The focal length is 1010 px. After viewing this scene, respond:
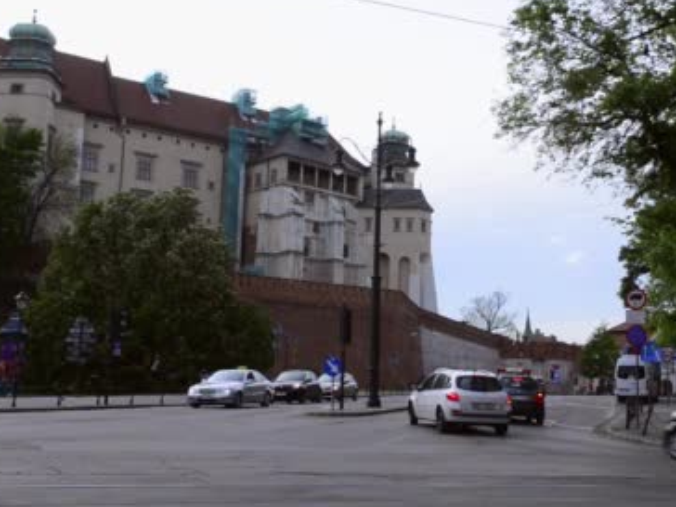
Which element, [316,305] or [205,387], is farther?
[316,305]

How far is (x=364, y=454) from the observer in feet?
56.5

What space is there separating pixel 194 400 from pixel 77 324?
499cm

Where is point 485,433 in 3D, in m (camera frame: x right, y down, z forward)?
(3.71, 4.53, 25.11)

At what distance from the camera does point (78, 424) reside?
23.1 m

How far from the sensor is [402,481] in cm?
1294

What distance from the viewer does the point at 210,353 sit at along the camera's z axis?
2176 inches

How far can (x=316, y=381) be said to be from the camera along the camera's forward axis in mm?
47592

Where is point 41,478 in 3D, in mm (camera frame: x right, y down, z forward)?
(-3449, 2623, 11902)

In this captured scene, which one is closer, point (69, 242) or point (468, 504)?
point (468, 504)

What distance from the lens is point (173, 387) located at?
179ft

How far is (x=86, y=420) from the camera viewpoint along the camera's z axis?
81.6ft

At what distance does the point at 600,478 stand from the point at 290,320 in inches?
2401

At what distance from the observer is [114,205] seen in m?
58.0

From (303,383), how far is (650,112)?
25.8 m

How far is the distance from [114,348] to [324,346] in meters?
39.4

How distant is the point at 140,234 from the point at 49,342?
25.5ft

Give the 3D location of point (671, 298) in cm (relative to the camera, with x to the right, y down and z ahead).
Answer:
(764, 102, 2273)

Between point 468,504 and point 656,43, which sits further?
point 656,43

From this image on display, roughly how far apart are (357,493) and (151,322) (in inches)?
1763

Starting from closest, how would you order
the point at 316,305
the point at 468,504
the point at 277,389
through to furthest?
the point at 468,504 → the point at 277,389 → the point at 316,305

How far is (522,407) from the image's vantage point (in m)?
30.2

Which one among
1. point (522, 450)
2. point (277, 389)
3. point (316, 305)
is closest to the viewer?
point (522, 450)
